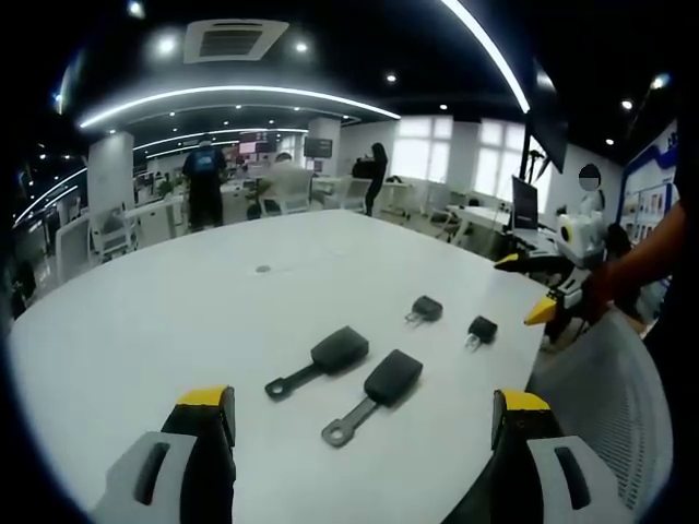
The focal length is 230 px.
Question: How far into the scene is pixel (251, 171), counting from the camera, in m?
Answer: 3.07

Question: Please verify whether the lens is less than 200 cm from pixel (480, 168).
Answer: No

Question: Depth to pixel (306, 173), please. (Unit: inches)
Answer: 104

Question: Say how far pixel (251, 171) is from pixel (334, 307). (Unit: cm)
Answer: 357

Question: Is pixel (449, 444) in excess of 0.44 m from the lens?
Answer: No

